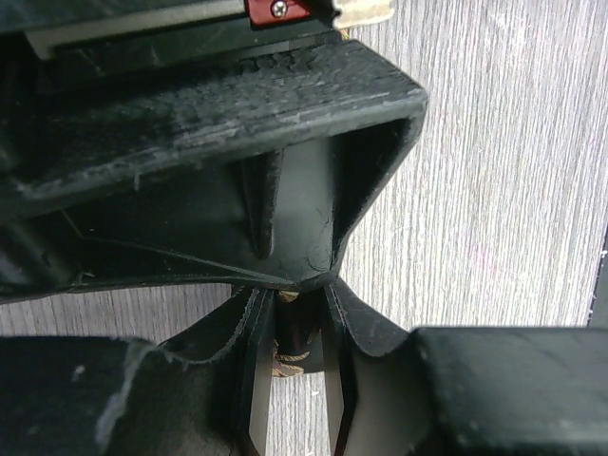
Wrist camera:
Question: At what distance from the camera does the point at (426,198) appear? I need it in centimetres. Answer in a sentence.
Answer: From the lens, the point at (426,198) is about 17.3 centimetres away.

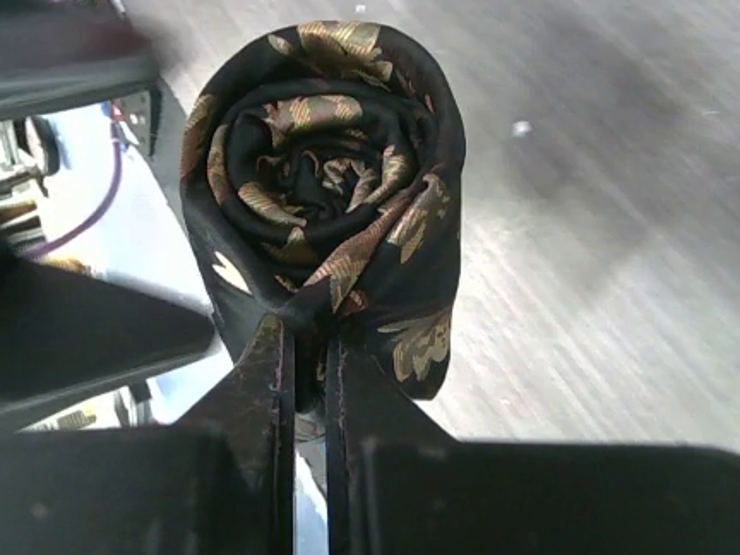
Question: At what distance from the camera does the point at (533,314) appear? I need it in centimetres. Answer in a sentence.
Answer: From the lens, the point at (533,314) is about 20.7 centimetres away.

